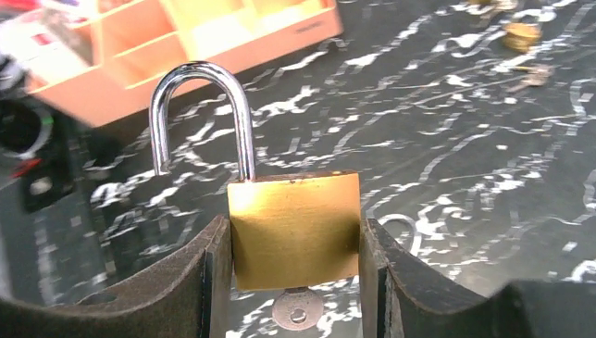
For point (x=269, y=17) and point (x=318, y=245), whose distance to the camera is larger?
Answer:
Depth comparison of point (x=269, y=17) and point (x=318, y=245): the farther is point (x=269, y=17).
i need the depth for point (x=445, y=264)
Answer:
The depth at point (x=445, y=264) is 34.3 cm.
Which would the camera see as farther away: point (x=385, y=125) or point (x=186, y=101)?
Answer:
Comparing point (x=186, y=101) and point (x=385, y=125), the more distant object is point (x=186, y=101).
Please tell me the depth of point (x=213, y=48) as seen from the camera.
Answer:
The image puts point (x=213, y=48) at a depth of 46.6 cm.
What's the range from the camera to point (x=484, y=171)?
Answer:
In this image, the depth of point (x=484, y=171) is roughly 35.8 cm.
